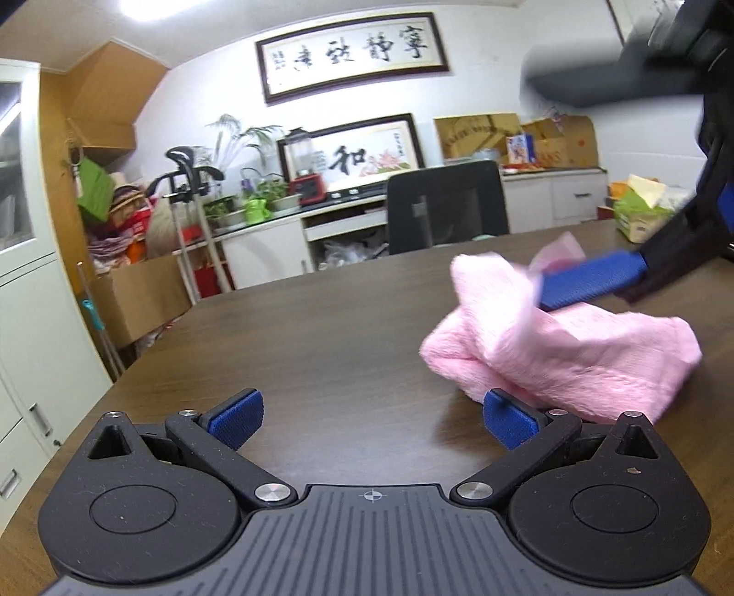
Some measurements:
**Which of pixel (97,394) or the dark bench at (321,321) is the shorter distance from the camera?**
The dark bench at (321,321).

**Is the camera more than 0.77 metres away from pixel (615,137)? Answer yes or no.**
Yes.

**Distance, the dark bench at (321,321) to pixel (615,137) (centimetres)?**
About 177.5 centimetres.

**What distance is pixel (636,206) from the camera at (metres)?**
About 0.427 metres.

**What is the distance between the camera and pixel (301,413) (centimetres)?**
About 23.9 centimetres.

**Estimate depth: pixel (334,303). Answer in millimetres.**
About 439 millimetres.

